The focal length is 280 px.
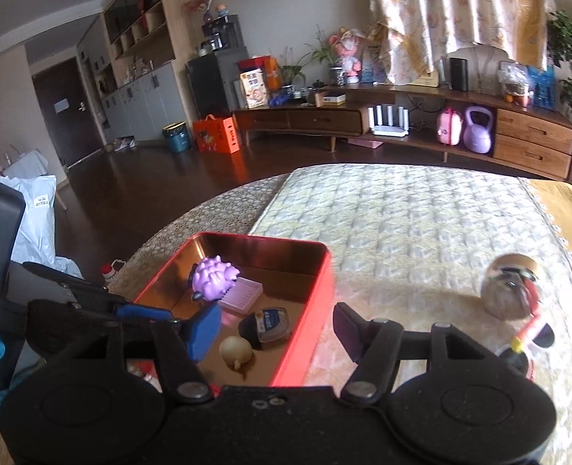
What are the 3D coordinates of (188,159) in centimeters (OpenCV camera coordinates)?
(-89.3, -67.9, 247.9)

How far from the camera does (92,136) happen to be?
401.3cm

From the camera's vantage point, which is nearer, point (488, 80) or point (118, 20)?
point (488, 80)

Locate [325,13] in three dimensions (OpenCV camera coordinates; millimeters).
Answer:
(292, -1576, 1596)

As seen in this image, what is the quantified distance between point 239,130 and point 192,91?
0.818m

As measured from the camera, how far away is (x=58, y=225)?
208.4 cm

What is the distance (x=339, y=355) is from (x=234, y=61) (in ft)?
8.207

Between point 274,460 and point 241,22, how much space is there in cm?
277.7

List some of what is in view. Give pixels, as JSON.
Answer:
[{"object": "round clear jar", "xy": [508, 290]}]

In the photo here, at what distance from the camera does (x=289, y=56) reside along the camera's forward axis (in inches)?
78.82

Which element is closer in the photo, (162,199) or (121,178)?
(162,199)

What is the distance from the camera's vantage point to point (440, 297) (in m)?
0.284

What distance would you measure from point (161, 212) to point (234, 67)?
139.5 cm

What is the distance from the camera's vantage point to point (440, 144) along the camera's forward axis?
57.30 inches

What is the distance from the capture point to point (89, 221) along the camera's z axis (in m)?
1.940

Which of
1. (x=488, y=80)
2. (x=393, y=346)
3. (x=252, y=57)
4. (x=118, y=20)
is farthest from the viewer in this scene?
(x=118, y=20)

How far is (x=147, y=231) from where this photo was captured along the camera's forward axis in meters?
1.594

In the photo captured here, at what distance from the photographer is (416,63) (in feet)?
4.578
